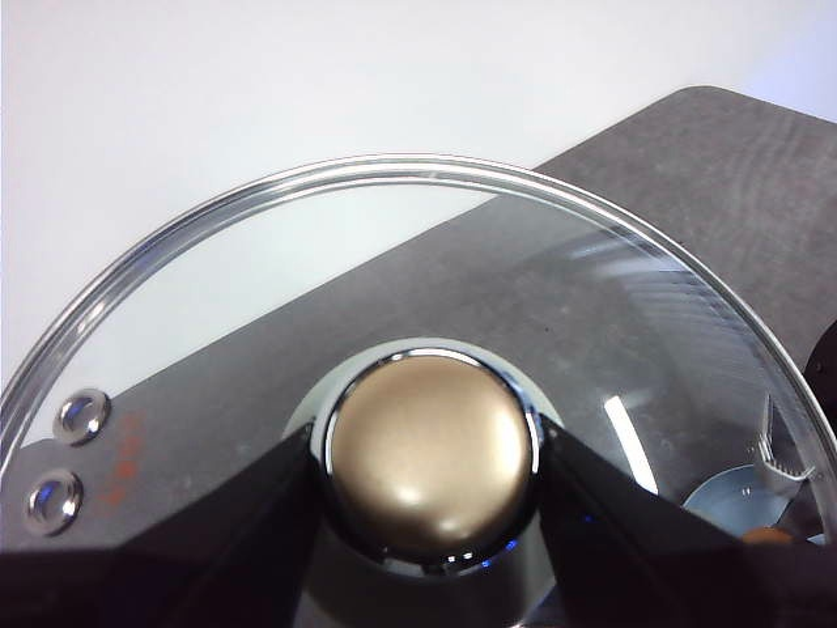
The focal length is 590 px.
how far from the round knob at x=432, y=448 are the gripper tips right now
About 0.033 m from the round knob at x=432, y=448.
